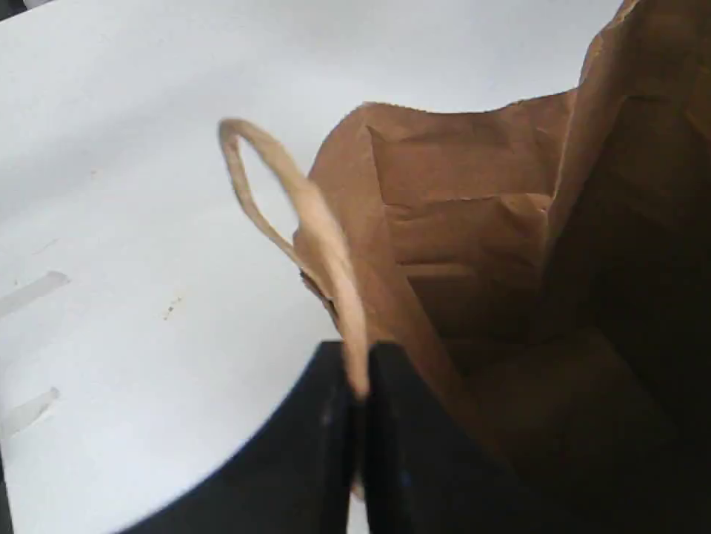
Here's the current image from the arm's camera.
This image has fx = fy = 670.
From the viewpoint of this photo, point 286,508 is 66 mm away.
From the viewpoint of this photo, point 578,320 is 401 mm away.
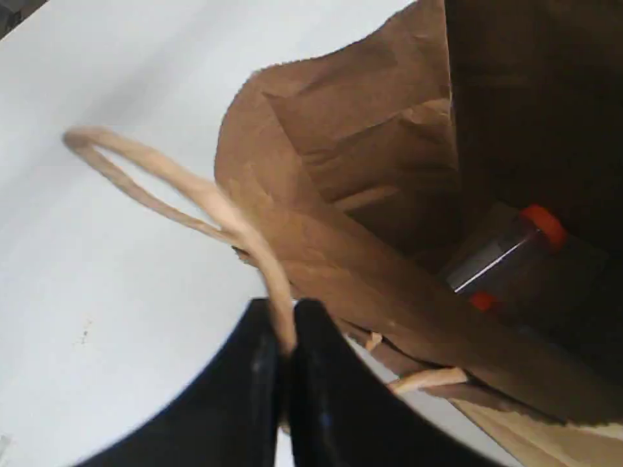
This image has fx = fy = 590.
From the viewpoint of this photo, point 86,117 is 676 mm away.
From the viewpoint of this photo, point 250,442 is 67 mm away.
